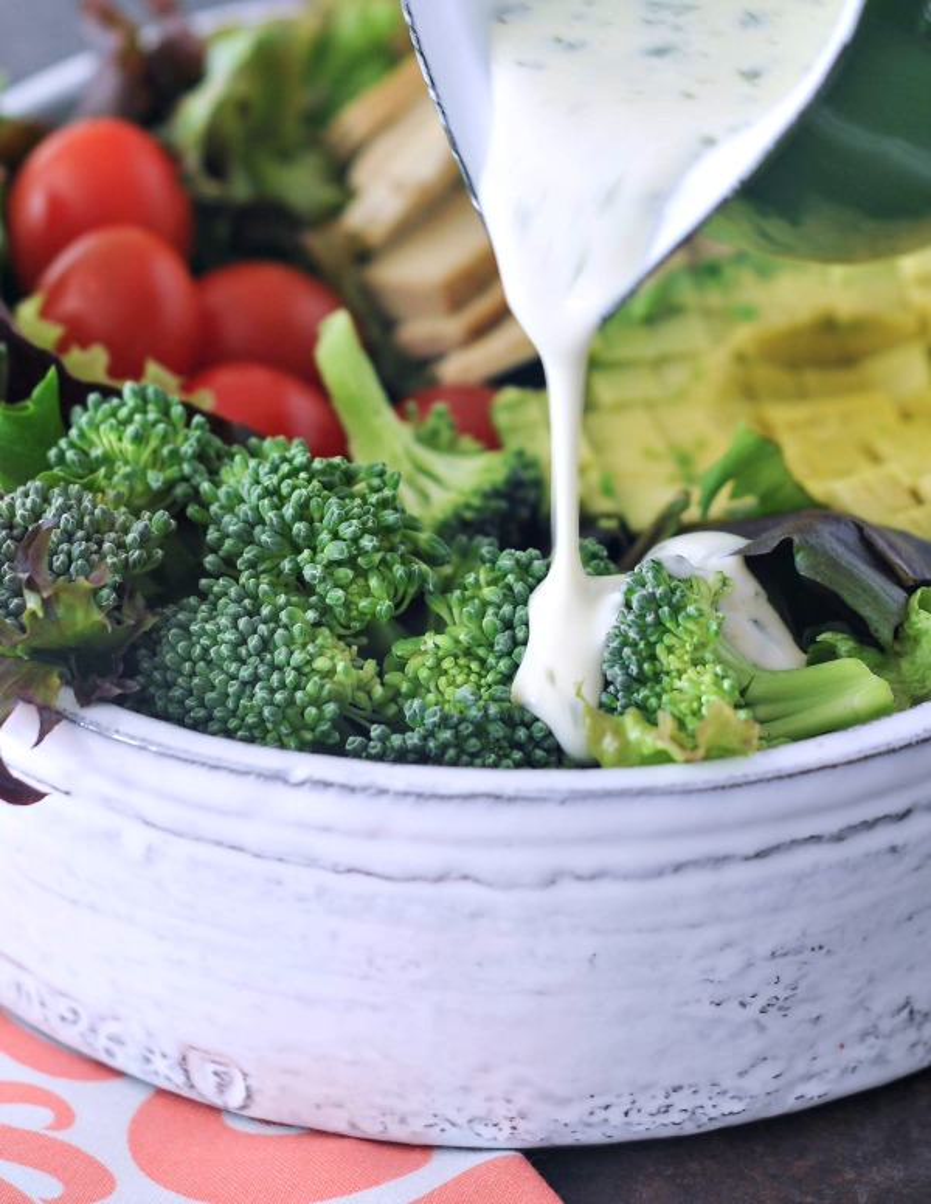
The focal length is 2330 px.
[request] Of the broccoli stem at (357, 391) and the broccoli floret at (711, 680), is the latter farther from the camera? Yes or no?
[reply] No
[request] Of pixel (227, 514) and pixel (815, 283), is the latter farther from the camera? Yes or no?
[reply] Yes
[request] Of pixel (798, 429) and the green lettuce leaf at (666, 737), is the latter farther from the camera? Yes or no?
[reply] No
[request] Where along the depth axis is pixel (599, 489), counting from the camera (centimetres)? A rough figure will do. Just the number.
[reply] 43
